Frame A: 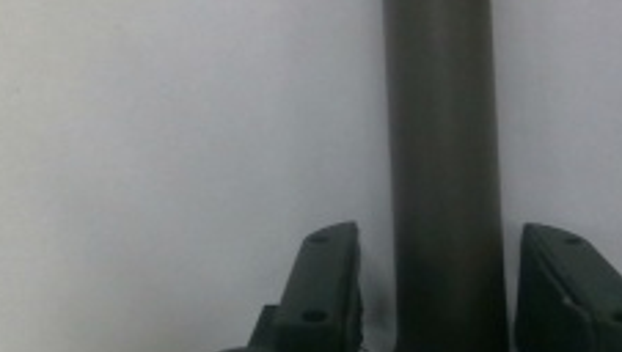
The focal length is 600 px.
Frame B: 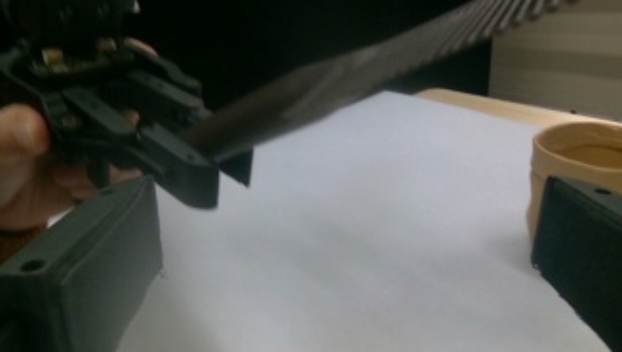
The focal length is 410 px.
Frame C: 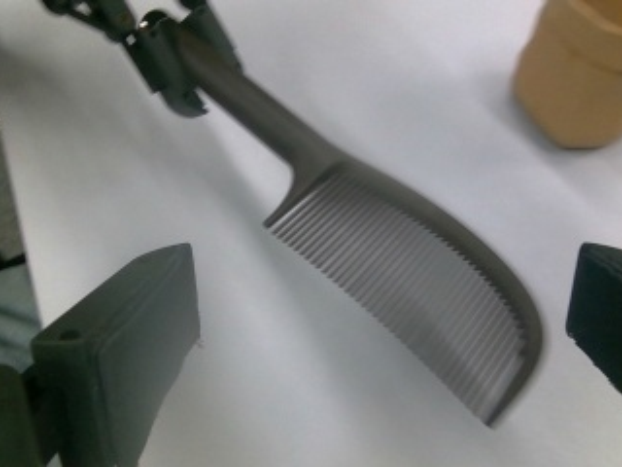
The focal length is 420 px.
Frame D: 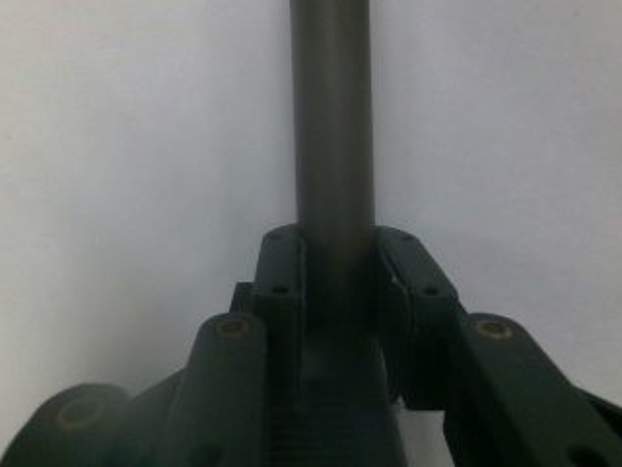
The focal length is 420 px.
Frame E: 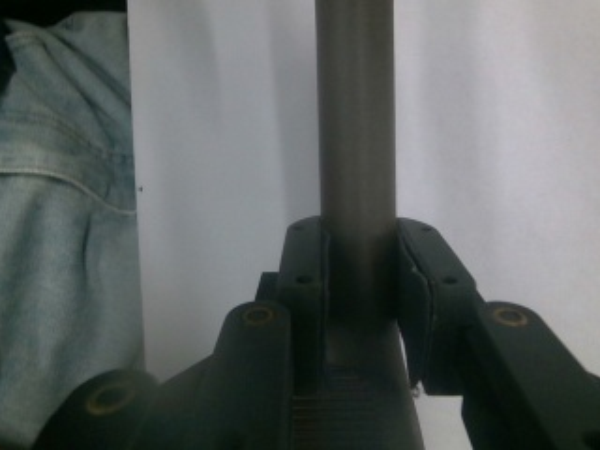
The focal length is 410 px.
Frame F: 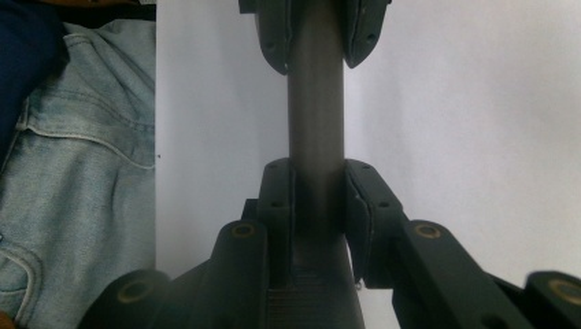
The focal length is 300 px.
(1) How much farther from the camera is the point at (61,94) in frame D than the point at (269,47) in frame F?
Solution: 3.9 cm
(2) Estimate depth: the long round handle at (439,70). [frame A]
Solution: 8.7 cm
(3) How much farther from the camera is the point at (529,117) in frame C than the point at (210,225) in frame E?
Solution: 9.1 cm
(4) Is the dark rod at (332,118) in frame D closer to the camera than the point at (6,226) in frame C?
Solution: yes
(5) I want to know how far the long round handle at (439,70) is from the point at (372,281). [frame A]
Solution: 4.5 cm
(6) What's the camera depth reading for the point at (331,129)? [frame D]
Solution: 8.2 cm
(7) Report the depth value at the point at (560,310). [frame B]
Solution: 23.7 cm
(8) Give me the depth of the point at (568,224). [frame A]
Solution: 10.5 cm
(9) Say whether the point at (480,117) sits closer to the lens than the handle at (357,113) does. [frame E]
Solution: no
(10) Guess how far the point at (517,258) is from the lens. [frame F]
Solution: 16.0 cm
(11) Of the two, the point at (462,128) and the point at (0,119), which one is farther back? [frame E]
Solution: the point at (0,119)
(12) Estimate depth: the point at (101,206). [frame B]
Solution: 7.6 cm
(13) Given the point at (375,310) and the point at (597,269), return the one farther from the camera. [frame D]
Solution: the point at (597,269)
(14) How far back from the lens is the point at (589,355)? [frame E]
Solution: 15.5 cm
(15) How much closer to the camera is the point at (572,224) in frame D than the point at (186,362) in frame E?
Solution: 6.3 cm
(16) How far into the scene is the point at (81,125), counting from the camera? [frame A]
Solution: 13.4 cm
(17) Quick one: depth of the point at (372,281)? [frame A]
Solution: 11.3 cm
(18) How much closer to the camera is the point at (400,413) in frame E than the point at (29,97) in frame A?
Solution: 6.3 cm
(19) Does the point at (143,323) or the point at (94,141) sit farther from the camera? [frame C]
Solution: the point at (94,141)
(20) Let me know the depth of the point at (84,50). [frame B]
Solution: 20.7 cm
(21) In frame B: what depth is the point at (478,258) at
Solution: 28.8 cm
